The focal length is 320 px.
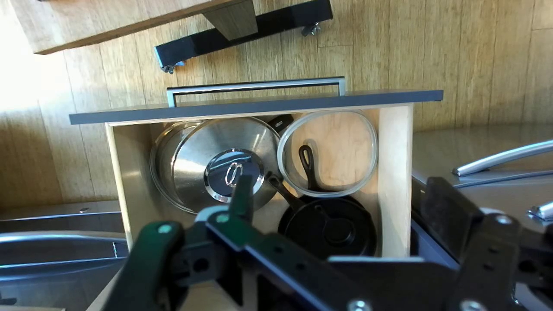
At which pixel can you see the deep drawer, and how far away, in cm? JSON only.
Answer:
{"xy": [396, 181], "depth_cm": 72.6}

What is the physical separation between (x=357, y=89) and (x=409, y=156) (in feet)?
2.02

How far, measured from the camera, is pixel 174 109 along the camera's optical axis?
0.56 metres

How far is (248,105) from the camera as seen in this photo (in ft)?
1.83

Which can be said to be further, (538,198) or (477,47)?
(477,47)

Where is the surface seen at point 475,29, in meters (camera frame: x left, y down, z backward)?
(-0.730, -0.473, -1.176)

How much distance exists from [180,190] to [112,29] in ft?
1.33

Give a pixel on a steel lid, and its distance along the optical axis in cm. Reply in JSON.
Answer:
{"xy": [216, 138], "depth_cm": 73.9}

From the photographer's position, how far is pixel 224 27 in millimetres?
763

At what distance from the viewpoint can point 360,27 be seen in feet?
3.87

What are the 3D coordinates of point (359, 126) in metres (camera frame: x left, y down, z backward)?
(-0.209, -0.078, -0.816)

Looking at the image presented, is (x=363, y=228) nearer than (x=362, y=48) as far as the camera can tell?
Yes

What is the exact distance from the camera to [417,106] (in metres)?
1.23

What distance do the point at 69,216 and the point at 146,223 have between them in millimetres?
688

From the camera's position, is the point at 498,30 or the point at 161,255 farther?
the point at 498,30

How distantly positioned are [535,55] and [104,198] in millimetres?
1799

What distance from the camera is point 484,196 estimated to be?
638 mm

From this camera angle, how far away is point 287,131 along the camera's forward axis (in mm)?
767

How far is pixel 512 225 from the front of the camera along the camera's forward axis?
0.380ft
